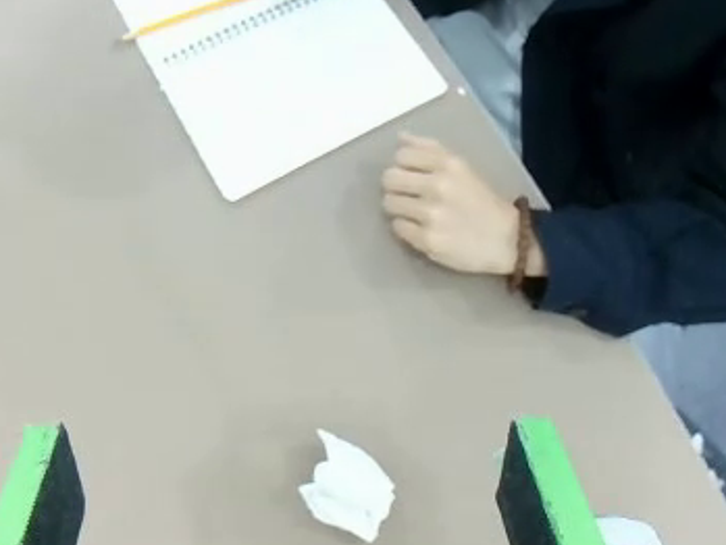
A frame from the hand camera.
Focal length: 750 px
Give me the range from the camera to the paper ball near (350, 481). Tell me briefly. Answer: Somewhere near 0.525 m.
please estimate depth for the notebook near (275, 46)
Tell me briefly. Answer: About 0.625 m.
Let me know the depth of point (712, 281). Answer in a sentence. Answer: It's roughly 0.525 m from the lens.
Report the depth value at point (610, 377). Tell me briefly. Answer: Roughly 0.566 m.
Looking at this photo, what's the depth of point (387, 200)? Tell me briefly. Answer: Looks like 0.557 m.
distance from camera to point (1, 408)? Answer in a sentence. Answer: The camera is 0.523 m from point (1, 408).
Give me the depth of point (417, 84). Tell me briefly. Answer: Depth: 0.626 m.
